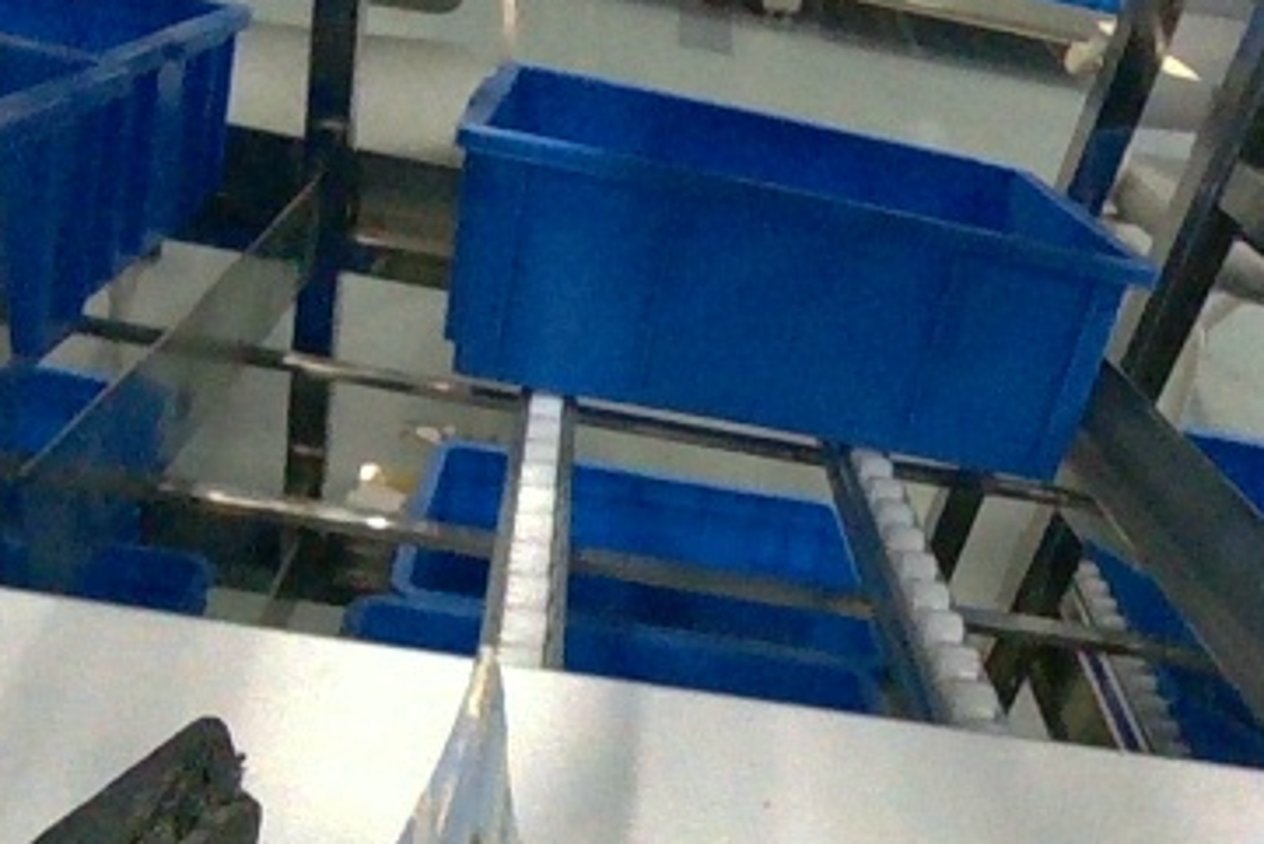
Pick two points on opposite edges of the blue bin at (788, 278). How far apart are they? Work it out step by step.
True size ≈ 43.8 cm
Opposite edges: (463, 213), (1105, 342)
Size in the image = sqrt((1105 - 463)^2 + (342 - 213)^2) = 655 px
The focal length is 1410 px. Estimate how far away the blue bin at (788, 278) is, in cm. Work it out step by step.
Distance = focal length * true size / size in the image = 1410 * 43.8 / 655 = 94.3 cm
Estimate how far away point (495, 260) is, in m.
0.921
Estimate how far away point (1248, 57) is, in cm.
108.0
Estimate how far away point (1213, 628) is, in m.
0.878
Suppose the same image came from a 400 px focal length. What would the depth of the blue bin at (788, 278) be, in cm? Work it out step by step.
Distance = focal length * true size / size in the image = 400 * 43.8 / 655 = 26.7 cm
